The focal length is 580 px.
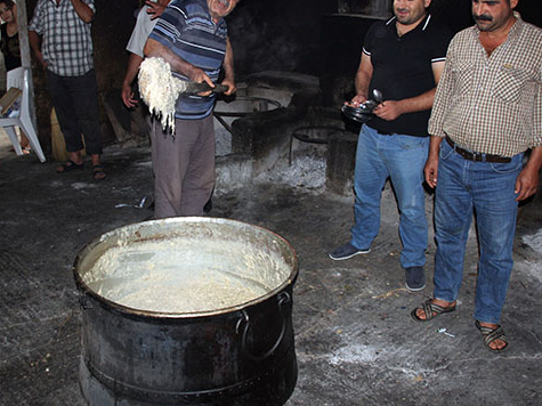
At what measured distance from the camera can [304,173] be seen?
21.9 feet

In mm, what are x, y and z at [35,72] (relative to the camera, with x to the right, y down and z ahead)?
(-2954, -1642, 7125)

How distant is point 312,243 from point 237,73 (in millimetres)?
4282

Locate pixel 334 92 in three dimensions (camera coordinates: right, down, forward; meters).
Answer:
(0.75, -1.30, 6.83)

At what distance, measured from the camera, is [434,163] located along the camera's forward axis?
3.88m

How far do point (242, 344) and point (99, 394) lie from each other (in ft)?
2.62

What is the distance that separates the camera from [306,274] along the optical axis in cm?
459

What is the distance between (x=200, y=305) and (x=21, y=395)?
110 centimetres

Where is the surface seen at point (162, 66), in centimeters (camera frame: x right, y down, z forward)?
(-71, -89, 374)

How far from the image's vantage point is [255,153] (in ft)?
21.3

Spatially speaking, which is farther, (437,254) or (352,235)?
(352,235)

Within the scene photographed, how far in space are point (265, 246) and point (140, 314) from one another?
0.99m

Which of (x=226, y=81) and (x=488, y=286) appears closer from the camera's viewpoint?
(x=488, y=286)

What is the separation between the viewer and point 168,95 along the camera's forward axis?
3778mm

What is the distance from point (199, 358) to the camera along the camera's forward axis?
104 inches

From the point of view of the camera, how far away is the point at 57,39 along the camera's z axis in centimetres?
621

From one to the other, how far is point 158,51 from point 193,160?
95 cm

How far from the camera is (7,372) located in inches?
133

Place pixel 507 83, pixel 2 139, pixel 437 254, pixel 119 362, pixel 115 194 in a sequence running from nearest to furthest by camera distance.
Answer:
pixel 119 362, pixel 507 83, pixel 437 254, pixel 115 194, pixel 2 139

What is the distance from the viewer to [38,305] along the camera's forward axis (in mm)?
4048

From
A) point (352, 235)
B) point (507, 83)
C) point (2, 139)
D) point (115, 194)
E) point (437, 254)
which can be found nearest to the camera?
point (507, 83)

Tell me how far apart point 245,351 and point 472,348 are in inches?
67.0

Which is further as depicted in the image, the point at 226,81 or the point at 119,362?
the point at 226,81
